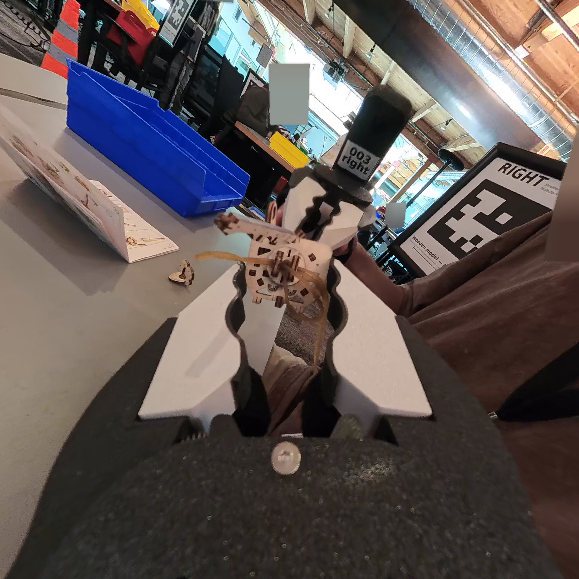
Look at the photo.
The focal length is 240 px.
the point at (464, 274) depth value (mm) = 356
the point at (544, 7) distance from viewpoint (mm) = 2052
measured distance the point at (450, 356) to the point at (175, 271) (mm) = 356
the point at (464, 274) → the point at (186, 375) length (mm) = 407
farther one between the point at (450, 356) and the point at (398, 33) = point at (398, 33)
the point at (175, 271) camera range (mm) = 343
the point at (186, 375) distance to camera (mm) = 71
